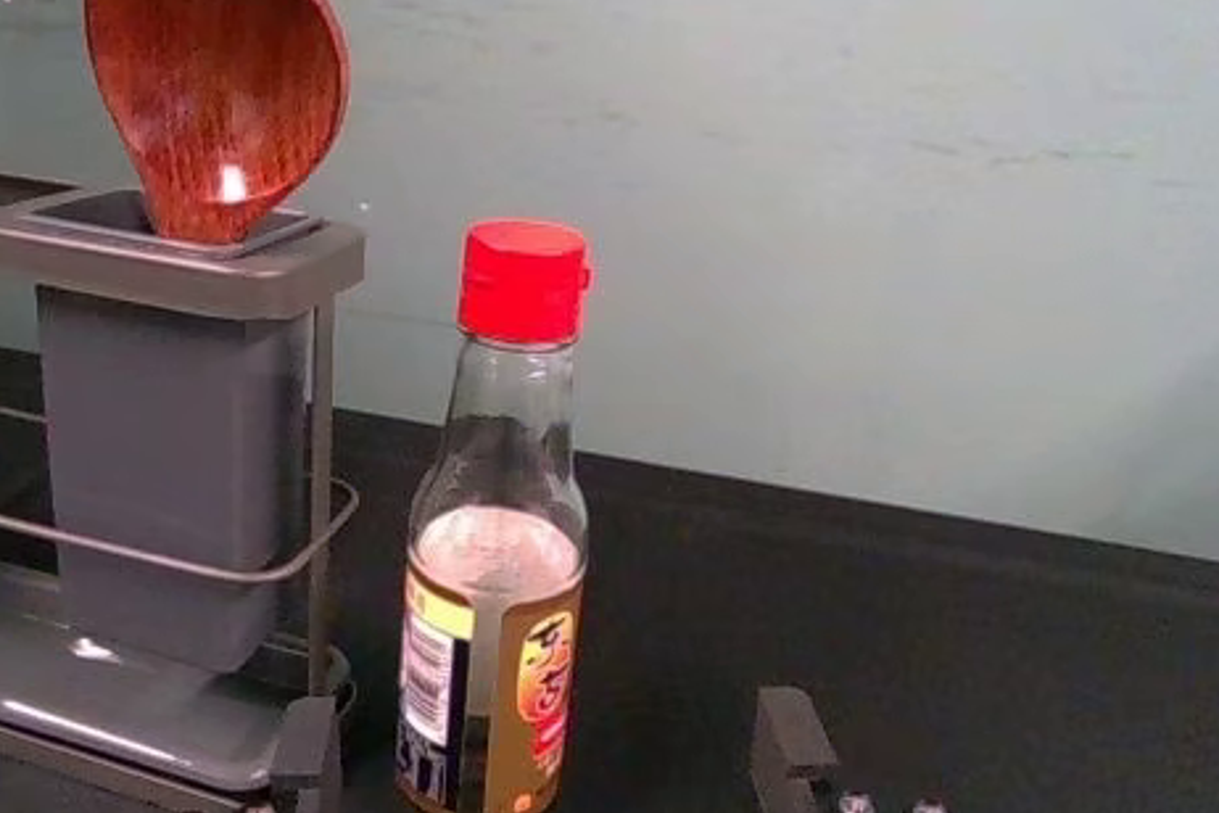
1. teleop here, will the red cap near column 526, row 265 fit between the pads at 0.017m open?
No
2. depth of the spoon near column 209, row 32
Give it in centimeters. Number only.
22.3
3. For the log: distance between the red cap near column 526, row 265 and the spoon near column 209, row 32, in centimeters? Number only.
8.4
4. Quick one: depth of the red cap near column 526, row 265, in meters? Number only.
0.222
